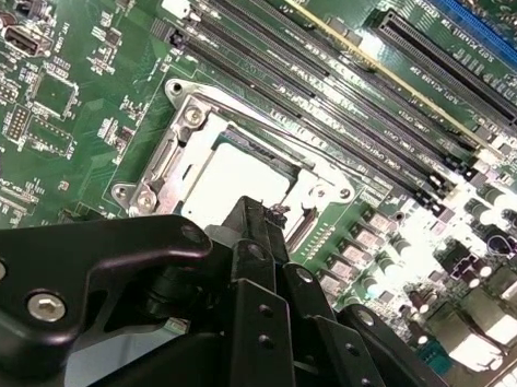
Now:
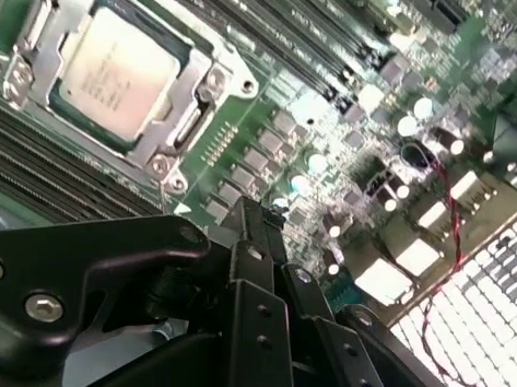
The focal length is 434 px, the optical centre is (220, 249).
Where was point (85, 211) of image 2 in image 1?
hidden
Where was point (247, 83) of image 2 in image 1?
[344, 190]
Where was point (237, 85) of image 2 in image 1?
[336, 193]
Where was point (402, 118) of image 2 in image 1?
[484, 210]
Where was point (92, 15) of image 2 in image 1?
[214, 149]
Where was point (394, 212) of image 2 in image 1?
[475, 287]
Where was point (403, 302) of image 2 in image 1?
[494, 368]
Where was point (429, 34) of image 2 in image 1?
[504, 140]
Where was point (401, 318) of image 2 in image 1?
[495, 385]
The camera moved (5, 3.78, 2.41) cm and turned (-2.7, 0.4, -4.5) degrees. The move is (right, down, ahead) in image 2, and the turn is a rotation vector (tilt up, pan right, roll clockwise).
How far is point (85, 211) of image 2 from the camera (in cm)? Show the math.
Same point in image 1: hidden, so can't triangulate
Estimated depth ≈ 21.7 cm
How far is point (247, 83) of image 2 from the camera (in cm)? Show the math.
Same point in image 1: (344, 190)
Lens distortion: small
Corrected for the turn = (344, 190) rotated by (2.7, -0.4, 4.5) degrees = (347, 179)
Disparity in x = 347 - 247 = 100 px
Pixels from centre = 347 - 220 = 127 px
Depth = (focal length × move right - pixels from centre × move ahead) / disparity = (434 × 5 - 127 × 2.41) / 100 = (2170 - 306.07) / 100 = 1863.93 / 100 = 18.6 cm
